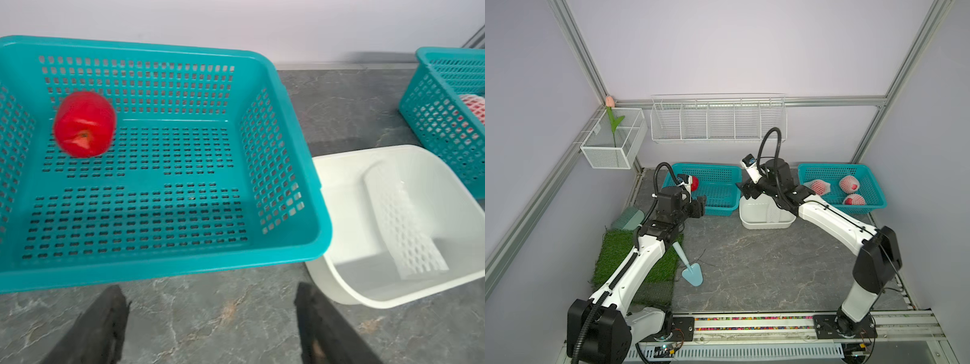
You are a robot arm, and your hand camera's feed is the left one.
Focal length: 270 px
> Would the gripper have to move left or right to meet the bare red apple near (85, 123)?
left
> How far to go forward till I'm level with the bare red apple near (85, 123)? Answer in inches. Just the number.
9.0
